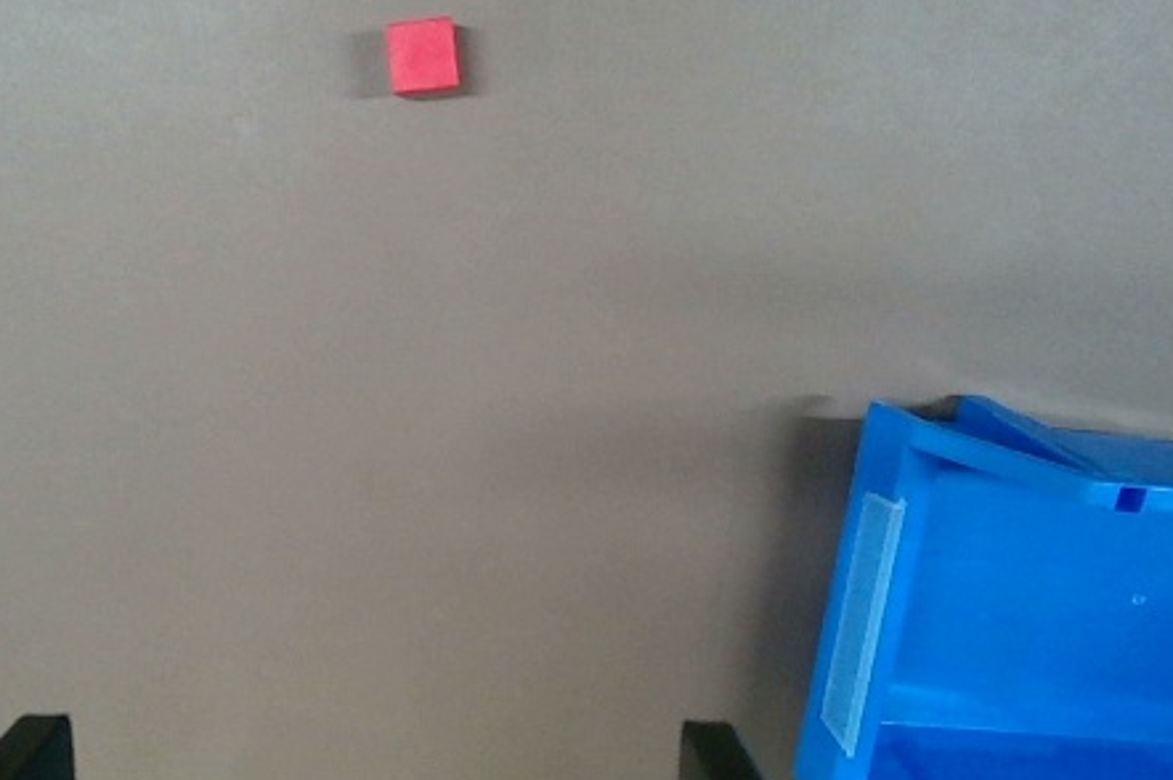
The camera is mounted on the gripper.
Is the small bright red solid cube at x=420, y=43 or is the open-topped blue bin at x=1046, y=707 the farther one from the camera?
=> open-topped blue bin
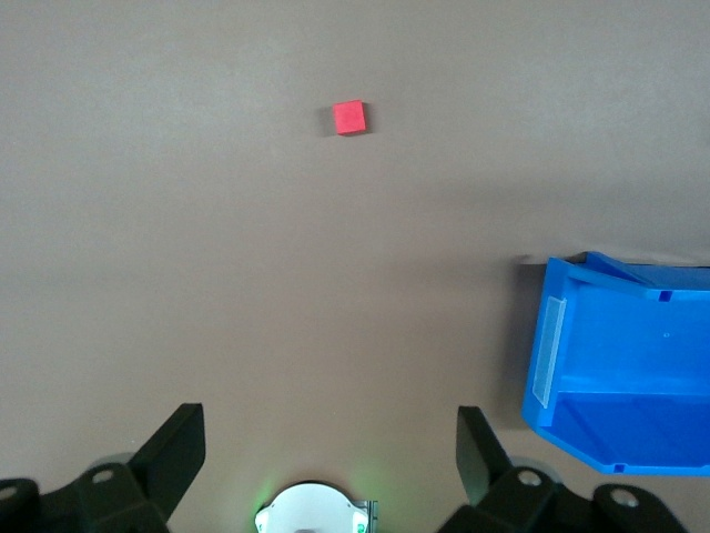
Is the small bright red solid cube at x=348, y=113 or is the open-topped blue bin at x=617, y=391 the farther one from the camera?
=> open-topped blue bin
